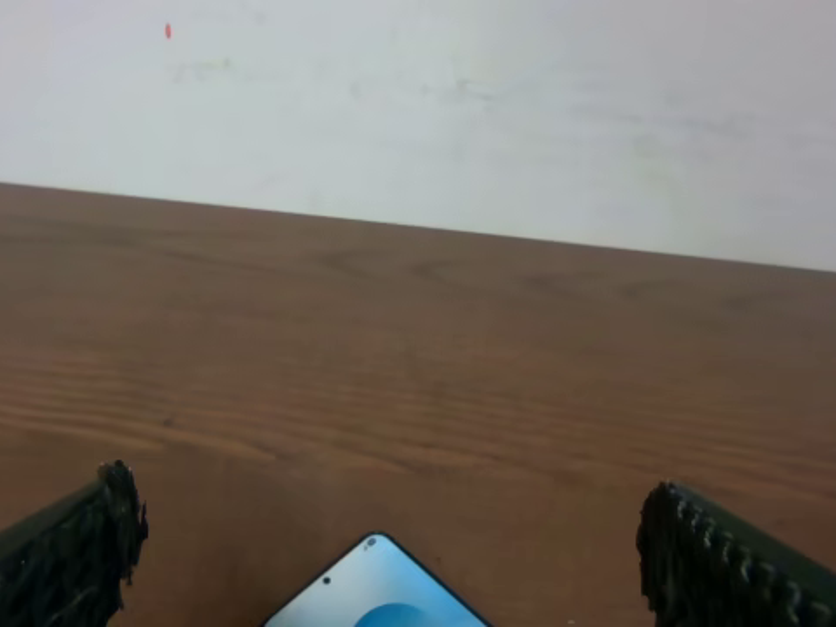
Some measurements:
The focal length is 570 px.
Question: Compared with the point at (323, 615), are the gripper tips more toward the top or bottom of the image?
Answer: Top.

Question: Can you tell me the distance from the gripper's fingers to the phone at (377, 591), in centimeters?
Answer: 17.4 cm.

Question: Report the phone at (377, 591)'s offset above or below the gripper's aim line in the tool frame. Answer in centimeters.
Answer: 14.5 cm down.

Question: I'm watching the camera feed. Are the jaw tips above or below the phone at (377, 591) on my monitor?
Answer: Above.

